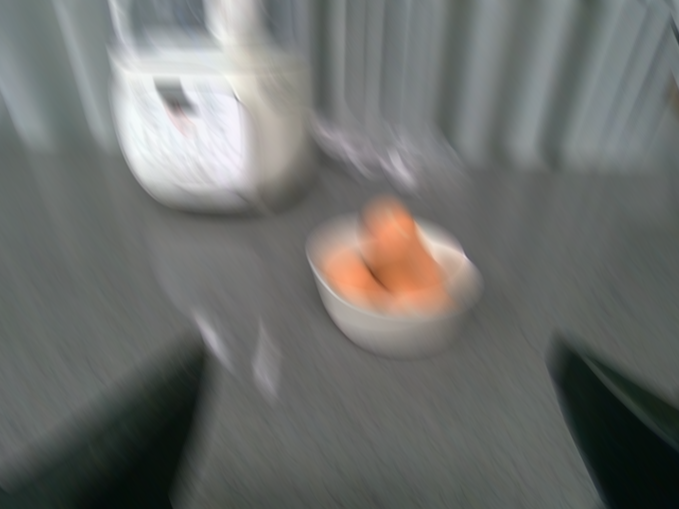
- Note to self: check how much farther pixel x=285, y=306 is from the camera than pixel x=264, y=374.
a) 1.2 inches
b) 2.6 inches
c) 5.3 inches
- b)
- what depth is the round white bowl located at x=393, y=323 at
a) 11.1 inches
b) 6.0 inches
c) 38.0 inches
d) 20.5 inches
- a)
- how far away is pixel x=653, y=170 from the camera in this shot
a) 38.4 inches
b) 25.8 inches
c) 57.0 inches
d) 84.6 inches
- b)
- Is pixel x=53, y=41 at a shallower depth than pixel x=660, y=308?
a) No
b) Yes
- a)
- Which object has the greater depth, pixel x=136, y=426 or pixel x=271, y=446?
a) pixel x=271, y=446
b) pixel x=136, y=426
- a)
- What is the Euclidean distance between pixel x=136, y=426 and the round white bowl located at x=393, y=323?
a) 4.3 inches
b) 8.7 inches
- b)
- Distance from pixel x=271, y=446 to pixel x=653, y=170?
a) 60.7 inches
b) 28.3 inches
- b)
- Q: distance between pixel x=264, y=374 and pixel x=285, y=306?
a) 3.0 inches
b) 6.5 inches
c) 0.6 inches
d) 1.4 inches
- a)
